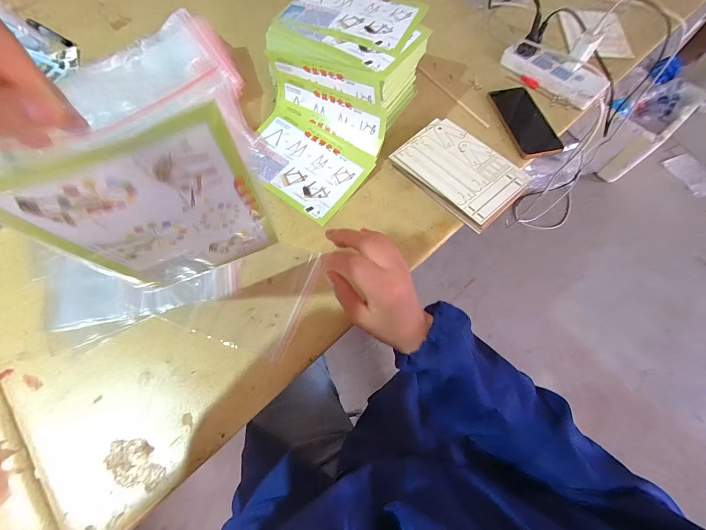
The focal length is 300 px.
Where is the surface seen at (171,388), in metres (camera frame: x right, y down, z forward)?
(-0.216, 0.147, 0.362)

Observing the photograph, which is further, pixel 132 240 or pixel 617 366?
pixel 617 366

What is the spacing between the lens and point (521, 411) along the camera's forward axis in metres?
0.312

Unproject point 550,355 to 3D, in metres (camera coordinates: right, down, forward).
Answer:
(0.732, 0.334, 1.122)

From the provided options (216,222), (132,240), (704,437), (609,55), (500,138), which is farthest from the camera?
(704,437)

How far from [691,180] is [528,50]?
1.447 meters

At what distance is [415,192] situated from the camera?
486 millimetres

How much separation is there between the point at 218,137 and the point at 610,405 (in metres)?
1.384

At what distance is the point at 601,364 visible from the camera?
3.554ft

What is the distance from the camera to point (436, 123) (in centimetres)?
51.8

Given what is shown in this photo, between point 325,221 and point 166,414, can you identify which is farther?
point 325,221

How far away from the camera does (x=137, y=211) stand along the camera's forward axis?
215mm

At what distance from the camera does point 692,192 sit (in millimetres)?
1356

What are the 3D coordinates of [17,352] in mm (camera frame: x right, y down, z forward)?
(-418, 108, 377)

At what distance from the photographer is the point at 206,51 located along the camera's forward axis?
537mm

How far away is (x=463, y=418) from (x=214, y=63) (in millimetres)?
662

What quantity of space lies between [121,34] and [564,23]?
37.02 inches

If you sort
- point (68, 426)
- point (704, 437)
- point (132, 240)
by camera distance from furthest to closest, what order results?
1. point (704, 437)
2. point (68, 426)
3. point (132, 240)

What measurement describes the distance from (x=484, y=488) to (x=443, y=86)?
0.631 m

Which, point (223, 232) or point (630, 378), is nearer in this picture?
point (223, 232)

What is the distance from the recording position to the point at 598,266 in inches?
45.89

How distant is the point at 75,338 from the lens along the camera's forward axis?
1.264ft

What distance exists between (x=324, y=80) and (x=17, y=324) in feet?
1.752
